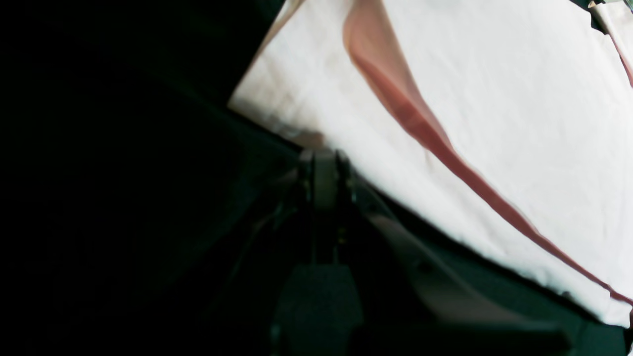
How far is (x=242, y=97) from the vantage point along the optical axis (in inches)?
5.82

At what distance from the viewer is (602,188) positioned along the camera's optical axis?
297 mm

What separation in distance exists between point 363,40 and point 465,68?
0.110 meters

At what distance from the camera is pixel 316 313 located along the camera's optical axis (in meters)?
0.150

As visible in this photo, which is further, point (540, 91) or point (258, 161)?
point (540, 91)

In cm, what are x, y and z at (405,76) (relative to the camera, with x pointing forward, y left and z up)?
(20.3, -6.3, 7.9)

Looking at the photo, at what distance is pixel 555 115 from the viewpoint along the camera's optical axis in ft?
0.935

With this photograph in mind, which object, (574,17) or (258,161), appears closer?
(258,161)

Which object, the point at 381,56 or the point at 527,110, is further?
the point at 527,110

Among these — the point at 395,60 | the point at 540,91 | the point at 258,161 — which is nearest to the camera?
the point at 258,161

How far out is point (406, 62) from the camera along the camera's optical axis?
0.208m

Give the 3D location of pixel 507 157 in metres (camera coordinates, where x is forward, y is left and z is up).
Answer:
(0.244, -0.170, 0.021)

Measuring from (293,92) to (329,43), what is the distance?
0.157 ft

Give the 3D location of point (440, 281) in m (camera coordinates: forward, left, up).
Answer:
(0.060, -0.027, -0.023)

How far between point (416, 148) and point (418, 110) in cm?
3.0

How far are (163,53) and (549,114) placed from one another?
35.3 centimetres

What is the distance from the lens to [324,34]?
0.579 feet

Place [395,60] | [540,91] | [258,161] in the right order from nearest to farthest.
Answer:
[258,161]
[395,60]
[540,91]

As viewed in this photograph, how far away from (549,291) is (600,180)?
15.5cm

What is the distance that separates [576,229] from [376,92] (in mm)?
257

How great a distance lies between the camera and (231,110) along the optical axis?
148mm

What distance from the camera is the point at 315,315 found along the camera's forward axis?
0.492ft

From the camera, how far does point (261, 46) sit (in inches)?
6.17
